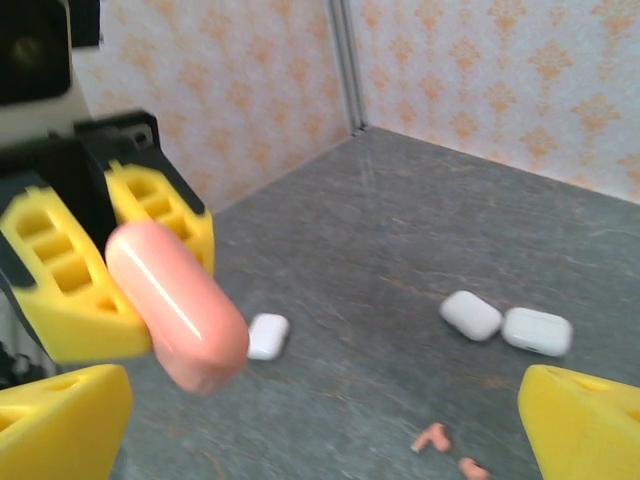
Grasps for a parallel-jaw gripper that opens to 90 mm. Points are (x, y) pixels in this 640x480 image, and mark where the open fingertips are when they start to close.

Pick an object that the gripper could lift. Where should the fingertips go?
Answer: [[497, 354], [517, 304]]

